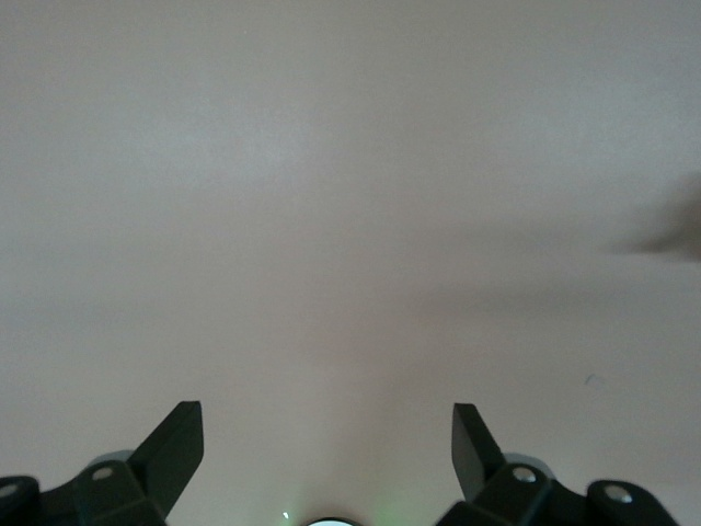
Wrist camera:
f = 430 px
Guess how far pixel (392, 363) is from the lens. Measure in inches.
Roughly 24.7 inches
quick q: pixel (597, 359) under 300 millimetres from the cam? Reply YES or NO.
NO
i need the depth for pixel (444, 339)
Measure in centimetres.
Roughly 61.6 centimetres
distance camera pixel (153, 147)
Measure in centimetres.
Roughly 58.0 centimetres
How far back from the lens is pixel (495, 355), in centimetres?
Roughly 61.8 centimetres
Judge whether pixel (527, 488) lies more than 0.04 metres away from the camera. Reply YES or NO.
YES
